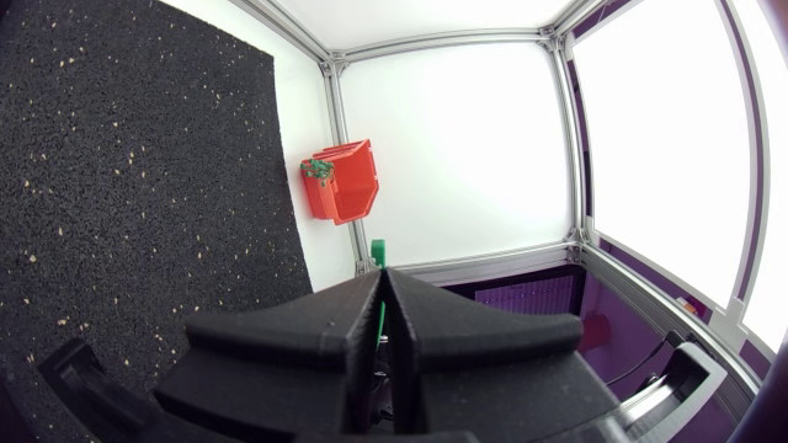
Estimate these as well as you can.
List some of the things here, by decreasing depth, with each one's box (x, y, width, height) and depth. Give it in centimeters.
red plastic bin: [302, 139, 77, 86], 73.6 cm
green artificial plant: [300, 159, 34, 28], 49.4 cm

